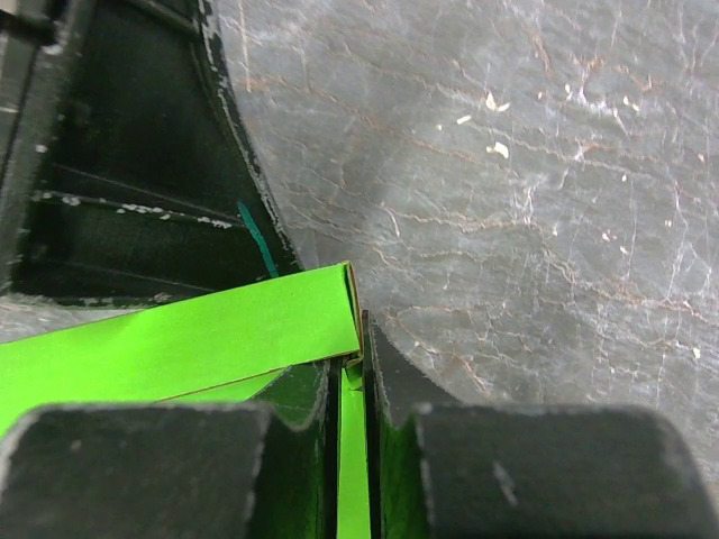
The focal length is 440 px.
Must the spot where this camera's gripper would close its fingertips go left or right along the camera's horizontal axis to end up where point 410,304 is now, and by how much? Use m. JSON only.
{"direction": "right", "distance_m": 0.025}

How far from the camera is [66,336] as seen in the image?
0.344 ft

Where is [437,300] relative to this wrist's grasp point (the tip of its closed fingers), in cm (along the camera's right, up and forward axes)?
(3.7, 0.5, 4.3)

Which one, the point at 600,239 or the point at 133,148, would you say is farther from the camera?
the point at 600,239

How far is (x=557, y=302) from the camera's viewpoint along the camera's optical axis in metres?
0.198

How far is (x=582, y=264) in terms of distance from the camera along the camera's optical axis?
0.664 ft

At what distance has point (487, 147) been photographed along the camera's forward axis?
209mm

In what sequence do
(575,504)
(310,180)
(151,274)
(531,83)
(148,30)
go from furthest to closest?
1. (531,83)
2. (310,180)
3. (151,274)
4. (148,30)
5. (575,504)

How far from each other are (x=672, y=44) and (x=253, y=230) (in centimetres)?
25.1

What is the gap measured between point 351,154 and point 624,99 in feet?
0.474

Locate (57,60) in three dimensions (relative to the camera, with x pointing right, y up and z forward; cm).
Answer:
(-4.8, 3.4, 7.0)

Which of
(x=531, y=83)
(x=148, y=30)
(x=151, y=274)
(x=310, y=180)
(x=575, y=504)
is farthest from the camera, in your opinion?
(x=531, y=83)

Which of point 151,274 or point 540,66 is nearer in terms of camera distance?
point 151,274

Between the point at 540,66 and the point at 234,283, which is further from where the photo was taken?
the point at 540,66

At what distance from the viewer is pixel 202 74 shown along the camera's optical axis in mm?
92

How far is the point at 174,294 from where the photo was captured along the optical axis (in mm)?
113

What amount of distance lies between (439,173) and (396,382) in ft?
0.452

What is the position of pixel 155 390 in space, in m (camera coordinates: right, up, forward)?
(-0.046, -0.027, 0.100)

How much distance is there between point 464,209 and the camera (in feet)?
0.662

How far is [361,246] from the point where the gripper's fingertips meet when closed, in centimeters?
5.3

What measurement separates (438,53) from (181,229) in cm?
16.9

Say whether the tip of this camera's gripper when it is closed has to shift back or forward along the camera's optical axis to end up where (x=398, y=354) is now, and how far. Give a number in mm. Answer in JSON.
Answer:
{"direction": "back", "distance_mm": 44}

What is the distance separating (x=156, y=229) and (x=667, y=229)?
0.737 feet

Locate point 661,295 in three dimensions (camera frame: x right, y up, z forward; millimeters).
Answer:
(142, -12, 203)

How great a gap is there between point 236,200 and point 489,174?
0.135 metres

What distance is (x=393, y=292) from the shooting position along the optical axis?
19.1 centimetres

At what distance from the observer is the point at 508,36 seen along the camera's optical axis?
0.222 metres
